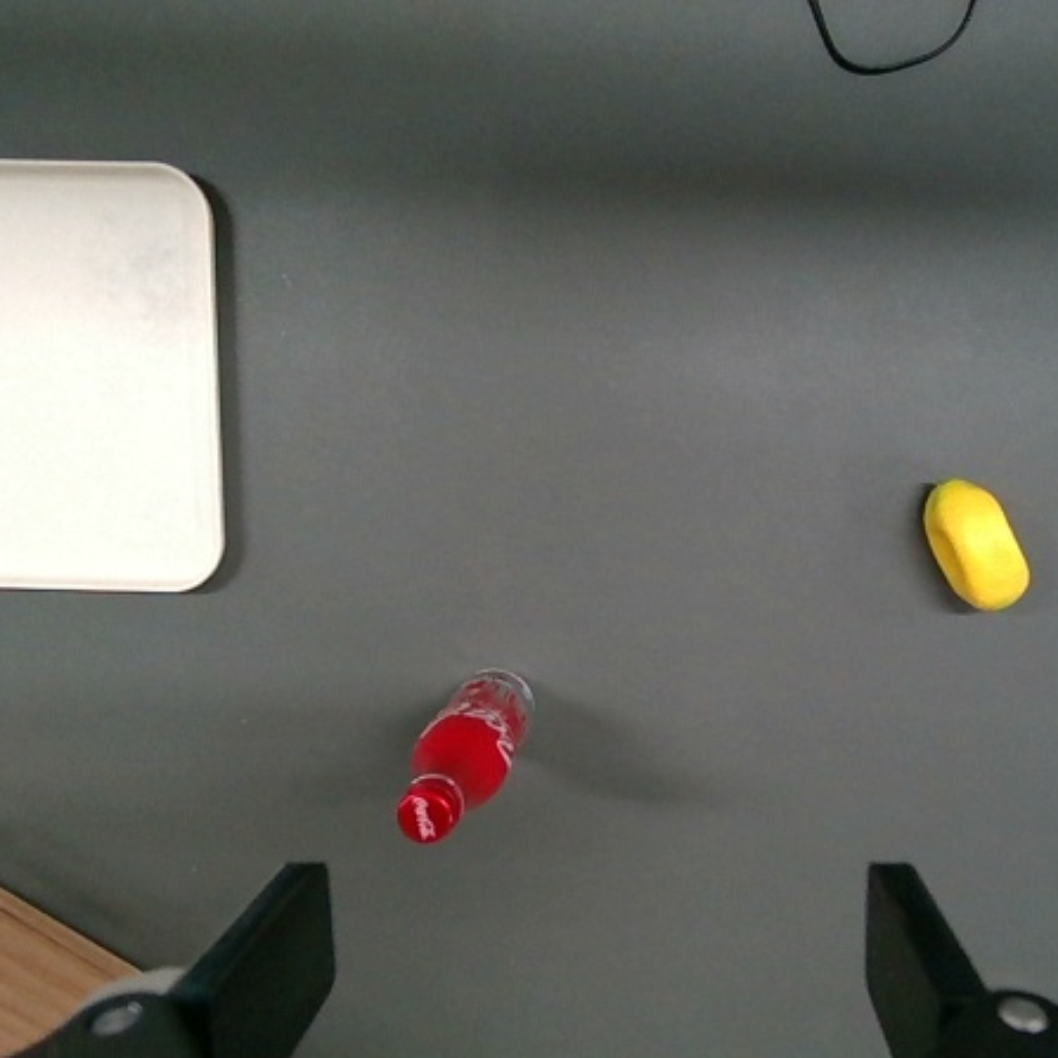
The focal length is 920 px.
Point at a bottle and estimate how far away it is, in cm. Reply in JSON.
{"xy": [462, 751], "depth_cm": 47.8}
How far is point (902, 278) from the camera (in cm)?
57.6
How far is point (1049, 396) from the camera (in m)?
0.585
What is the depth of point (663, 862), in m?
0.628
